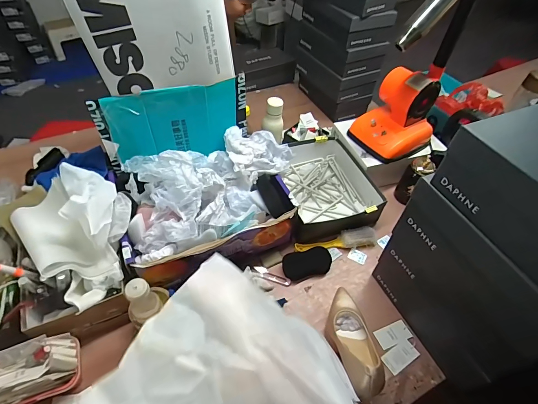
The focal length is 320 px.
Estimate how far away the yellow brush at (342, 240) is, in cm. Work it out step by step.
Opposite edges: (295, 248), (375, 235)
Actual size across the line of sight ~ 22.1 cm
Size in the image = sqrt((375 - 295)**2 + (248 - 235)**2) = 81 px
Depth = focal length * actual size / size in the image = 320 * 22.1 / 81 = 87.3 cm
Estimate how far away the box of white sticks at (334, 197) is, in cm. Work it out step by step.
Opposite edges: (308, 141), (326, 241)
Actual size across the line of sight ~ 31.1 cm
Size in the image = sqrt((326 - 308)**2 + (241 - 141)**2) = 102 px
Depth = focal length * actual size / size in the image = 320 * 31.1 / 102 = 97.6 cm
